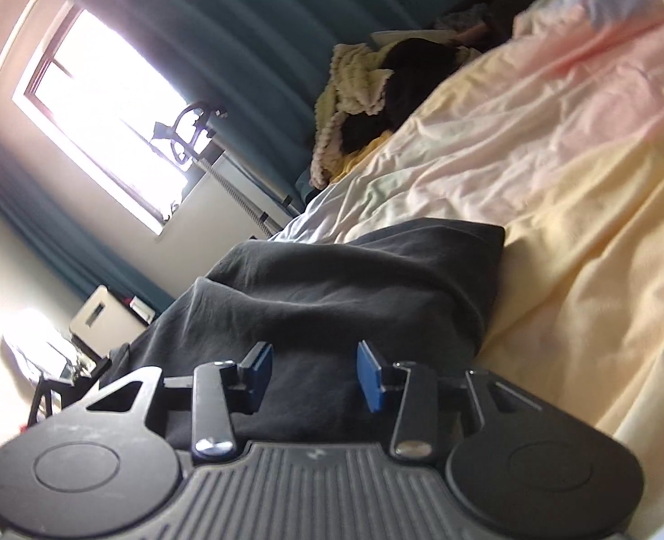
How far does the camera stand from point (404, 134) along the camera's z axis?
18.42 inches

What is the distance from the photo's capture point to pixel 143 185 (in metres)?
1.650

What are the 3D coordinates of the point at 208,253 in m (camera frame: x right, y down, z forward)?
(-0.677, -0.092, 1.767)

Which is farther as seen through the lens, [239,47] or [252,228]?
[252,228]

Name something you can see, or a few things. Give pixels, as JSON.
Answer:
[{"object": "bright window", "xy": [109, 127]}]

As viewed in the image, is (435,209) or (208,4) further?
(208,4)

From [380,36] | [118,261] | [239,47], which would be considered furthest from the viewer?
[118,261]

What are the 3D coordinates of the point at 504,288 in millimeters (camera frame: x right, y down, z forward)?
(115, 12, 205)

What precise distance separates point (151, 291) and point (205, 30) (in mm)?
1437

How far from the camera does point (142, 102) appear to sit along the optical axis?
4.601ft

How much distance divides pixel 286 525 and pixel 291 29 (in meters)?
1.620

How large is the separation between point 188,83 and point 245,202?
64.2 centimetres

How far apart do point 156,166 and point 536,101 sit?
5.947 feet

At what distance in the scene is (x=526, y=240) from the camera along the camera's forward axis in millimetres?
214

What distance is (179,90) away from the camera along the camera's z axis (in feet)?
4.157

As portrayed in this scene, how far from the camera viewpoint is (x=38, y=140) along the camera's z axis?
1.312m

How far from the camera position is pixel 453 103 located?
40.9 centimetres

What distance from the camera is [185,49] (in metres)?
1.179
